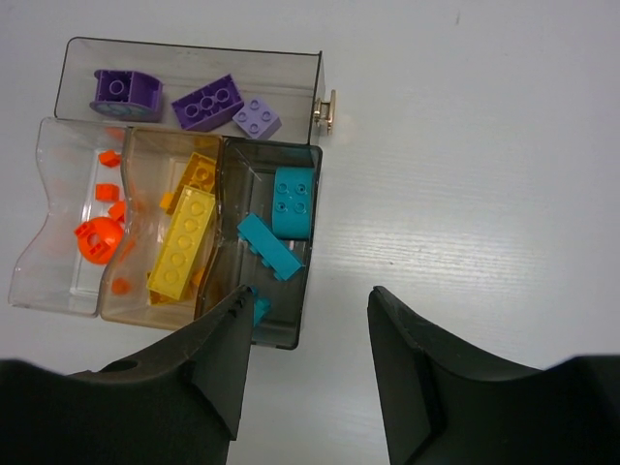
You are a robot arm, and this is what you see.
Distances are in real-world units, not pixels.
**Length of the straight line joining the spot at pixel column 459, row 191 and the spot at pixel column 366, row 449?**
248 millimeters

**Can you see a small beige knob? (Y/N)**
Y

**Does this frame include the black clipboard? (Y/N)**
N

